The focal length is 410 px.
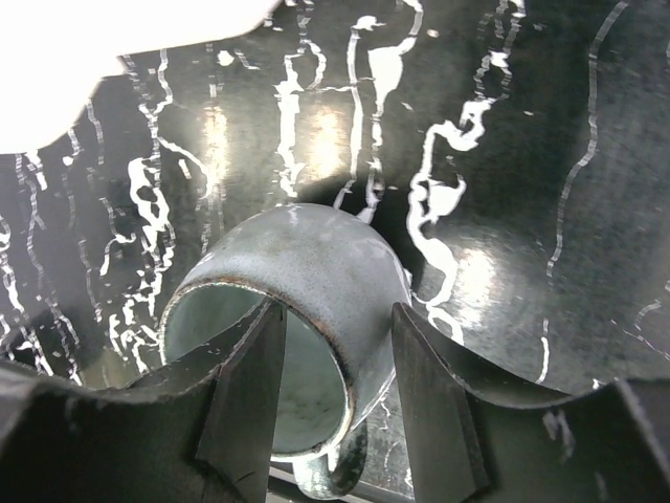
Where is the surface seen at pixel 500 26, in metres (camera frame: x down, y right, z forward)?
(-0.087, 0.062, 0.155)

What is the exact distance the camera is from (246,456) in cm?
9.3

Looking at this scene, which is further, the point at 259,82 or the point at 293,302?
the point at 259,82

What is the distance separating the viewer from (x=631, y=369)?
0.186 meters

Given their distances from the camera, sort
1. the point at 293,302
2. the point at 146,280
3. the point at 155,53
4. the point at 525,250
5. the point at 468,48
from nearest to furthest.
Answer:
the point at 293,302, the point at 468,48, the point at 525,250, the point at 155,53, the point at 146,280

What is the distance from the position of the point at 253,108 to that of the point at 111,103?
0.301 ft

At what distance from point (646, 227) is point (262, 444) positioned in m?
0.166

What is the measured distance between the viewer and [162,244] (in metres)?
0.256

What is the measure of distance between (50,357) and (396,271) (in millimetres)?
337

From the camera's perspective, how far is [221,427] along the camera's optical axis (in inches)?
2.94

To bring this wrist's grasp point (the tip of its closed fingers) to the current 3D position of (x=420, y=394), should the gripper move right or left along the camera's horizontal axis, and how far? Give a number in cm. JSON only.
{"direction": "right", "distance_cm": 2.0}

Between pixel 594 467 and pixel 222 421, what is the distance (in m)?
0.060

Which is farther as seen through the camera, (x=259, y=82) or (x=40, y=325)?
(x=40, y=325)

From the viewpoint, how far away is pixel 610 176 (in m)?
0.161

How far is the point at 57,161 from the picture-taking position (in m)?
0.261

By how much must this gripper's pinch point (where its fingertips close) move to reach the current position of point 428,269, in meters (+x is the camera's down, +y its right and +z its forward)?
(-0.013, 0.046, 0.053)

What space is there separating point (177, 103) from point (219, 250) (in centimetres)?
11.0

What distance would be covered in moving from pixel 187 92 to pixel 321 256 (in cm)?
13.1

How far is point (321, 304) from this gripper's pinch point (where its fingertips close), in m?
0.020

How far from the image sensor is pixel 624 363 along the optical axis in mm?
186

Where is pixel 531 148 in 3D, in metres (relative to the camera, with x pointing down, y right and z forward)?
(-0.044, 0.079, 0.167)

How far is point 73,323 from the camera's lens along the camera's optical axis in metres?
0.319

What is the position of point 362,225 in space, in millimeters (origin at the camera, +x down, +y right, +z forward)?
(-13, 10, 175)

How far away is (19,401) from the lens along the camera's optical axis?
0.033 meters

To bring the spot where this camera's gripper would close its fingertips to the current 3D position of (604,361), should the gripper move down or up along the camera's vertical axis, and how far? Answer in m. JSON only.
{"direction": "down", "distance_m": 0.029}

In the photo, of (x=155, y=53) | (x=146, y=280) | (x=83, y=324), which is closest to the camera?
(x=155, y=53)

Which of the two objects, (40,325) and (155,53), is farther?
(40,325)
